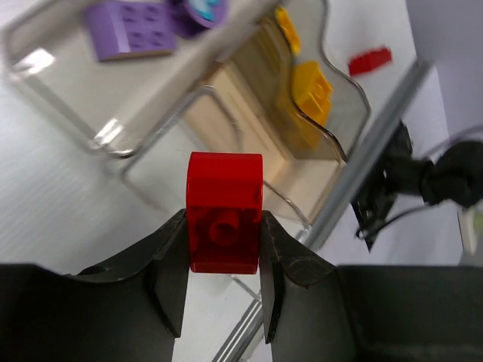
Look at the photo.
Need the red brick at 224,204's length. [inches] approximately 2.2 in
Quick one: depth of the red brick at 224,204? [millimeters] approximately 126 mm
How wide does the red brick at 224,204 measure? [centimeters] approximately 3.2 cm
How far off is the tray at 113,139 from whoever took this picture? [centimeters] approximately 21.8 cm
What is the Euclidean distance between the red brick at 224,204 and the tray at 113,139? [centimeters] approximately 13.2 cm
